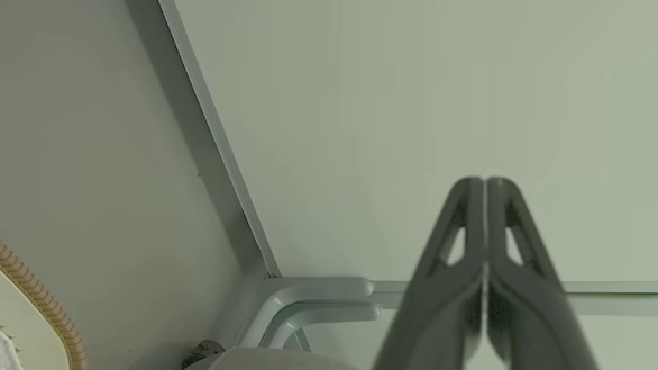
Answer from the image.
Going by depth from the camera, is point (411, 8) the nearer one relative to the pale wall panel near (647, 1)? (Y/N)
N
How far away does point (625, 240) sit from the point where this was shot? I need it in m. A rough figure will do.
0.74 m
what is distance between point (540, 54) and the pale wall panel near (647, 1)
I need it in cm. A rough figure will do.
13 cm
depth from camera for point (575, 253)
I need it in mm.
787 mm
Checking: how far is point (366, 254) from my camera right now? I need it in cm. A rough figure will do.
91 cm
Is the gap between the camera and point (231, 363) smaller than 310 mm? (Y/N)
N
